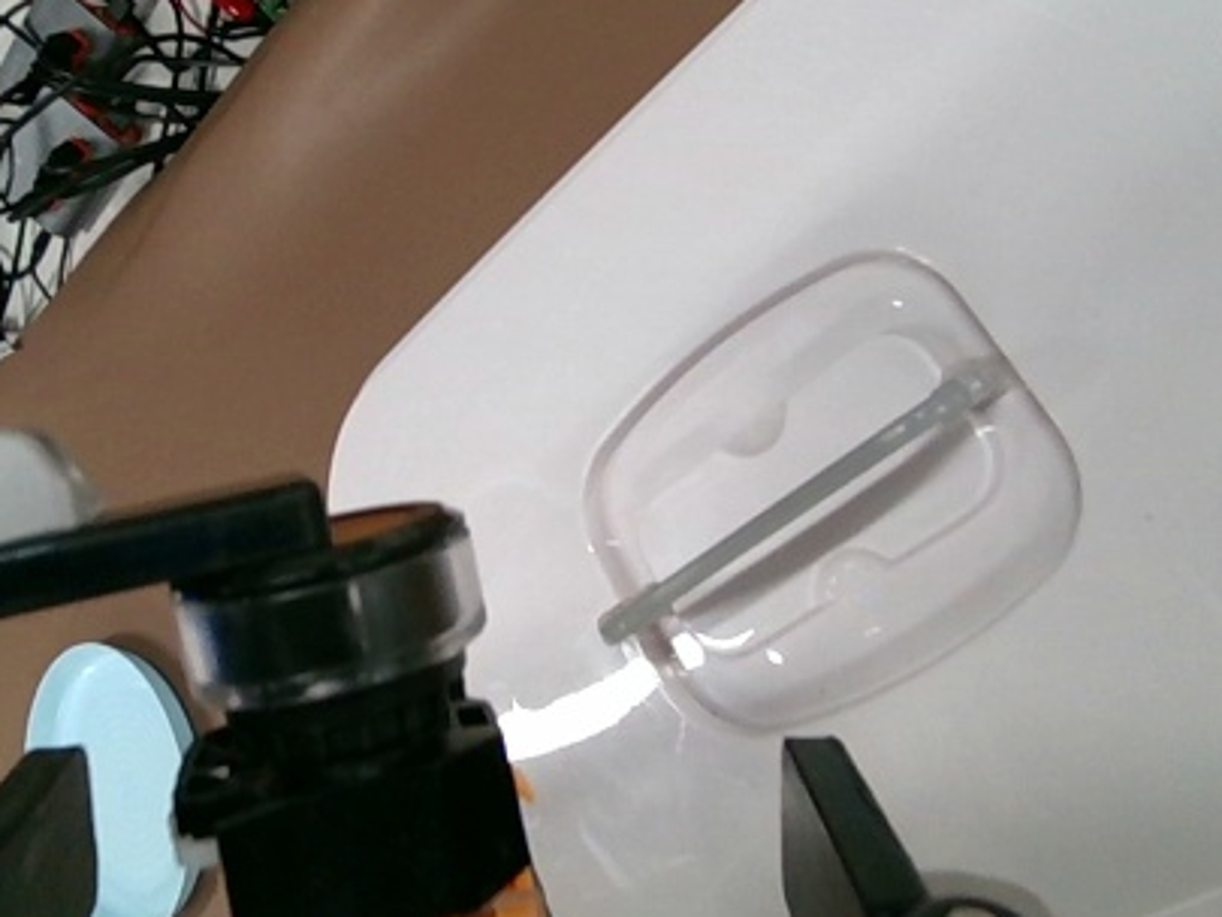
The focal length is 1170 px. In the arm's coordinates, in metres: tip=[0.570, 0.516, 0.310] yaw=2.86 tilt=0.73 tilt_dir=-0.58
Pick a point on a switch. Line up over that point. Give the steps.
Switch: pixel (354, 815)
Spot straight below the gripper: (437, 761)
Offset right in the picture ≈ 0.007 m (measured parallel to the ground, though from here the point appears left of the landing spot)
Offset up in the picture ≈ -0.001 m
Picture right, in the arm's axes = (cos(yaw), sin(yaw)) = (cos(2.86), sin(2.86)) = (-0.961, 0.278)
Picture up, in the arm's axes = (-sin(yaw), cos(yaw)) = (-0.278, -0.961)
Move = offset right × picture right + offset up × picture up = 0.007 × (-0.961, 0.278) + (-0.001) × (-0.278, -0.961) = (-0.006, 0.003) m
Target = tip + move = (0.570, 0.516) + (-0.006, 0.003) = (0.564, 0.519) m
Distance to move = √((-0.006)² + 0.003²) = 0.007 m
Lined up already (within 0.02 m)? 0.007 < 0.02, so yes
